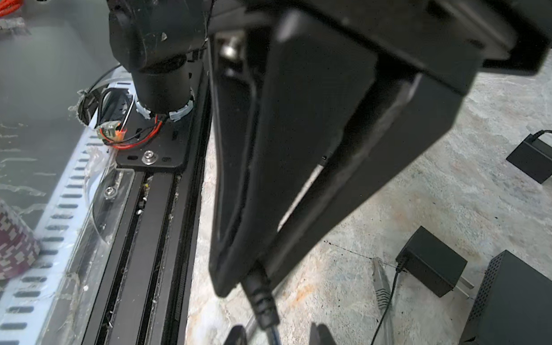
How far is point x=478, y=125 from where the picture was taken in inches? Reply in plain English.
From the lens, point x=478, y=125 is about 17.6 inches away.
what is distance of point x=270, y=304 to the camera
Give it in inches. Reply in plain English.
Measured from the camera, point x=270, y=304 is 3.3 inches away.
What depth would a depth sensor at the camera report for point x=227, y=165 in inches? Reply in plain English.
The estimated depth of point x=227, y=165 from the camera is 3.9 inches.
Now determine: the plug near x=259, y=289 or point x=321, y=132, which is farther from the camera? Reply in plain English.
In terms of distance to the camera, between the plug near x=259, y=289 and point x=321, y=132 the larger belongs to the plug near x=259, y=289.
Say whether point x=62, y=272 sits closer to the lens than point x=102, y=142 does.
yep
